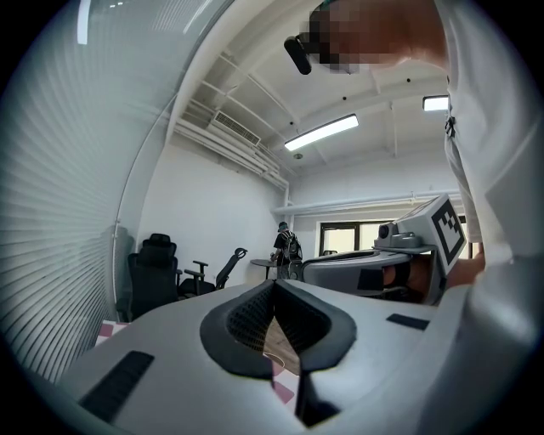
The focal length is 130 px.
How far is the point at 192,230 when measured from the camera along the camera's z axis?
196.5 cm

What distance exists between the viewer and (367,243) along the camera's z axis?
7.826 feet

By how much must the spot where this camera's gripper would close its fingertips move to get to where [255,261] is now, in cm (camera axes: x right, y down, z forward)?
(-38.5, 89.4, 258.1)

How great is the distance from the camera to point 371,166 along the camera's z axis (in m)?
2.237

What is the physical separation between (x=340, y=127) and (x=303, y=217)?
2.279 metres

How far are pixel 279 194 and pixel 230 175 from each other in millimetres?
1601

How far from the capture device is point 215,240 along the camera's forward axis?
2264 mm

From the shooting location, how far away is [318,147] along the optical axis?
2463mm

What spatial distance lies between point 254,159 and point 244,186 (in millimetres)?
681

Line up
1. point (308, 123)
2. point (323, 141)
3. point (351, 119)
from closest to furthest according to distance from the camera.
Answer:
point (351, 119)
point (308, 123)
point (323, 141)

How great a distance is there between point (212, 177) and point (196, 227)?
100.5 centimetres

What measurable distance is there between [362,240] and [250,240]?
252.2cm

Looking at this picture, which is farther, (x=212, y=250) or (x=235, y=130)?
(x=212, y=250)

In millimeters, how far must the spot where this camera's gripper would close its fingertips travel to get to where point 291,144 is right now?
2253

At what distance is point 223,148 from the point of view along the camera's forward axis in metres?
2.072

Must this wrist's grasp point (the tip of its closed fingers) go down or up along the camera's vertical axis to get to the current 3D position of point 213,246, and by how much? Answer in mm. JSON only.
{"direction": "down", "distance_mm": 487}

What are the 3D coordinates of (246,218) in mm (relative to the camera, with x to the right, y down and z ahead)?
(-594, 19, 2809)

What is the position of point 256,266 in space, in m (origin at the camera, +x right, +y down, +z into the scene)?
(-0.388, 1.147, 2.897)

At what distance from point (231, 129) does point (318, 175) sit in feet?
7.477

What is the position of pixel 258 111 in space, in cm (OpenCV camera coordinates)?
(-25.0, -191.4, 190.2)

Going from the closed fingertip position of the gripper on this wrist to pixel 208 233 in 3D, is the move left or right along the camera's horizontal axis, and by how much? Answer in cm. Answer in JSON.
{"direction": "left", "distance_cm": 117.5}

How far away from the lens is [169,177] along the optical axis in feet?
5.569

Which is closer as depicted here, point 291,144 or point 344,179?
point 291,144

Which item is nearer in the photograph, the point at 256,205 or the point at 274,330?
the point at 274,330

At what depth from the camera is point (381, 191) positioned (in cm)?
205.2

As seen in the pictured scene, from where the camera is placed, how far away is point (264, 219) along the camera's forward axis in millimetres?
3223

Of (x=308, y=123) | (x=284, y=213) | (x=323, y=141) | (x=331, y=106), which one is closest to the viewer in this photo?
(x=331, y=106)
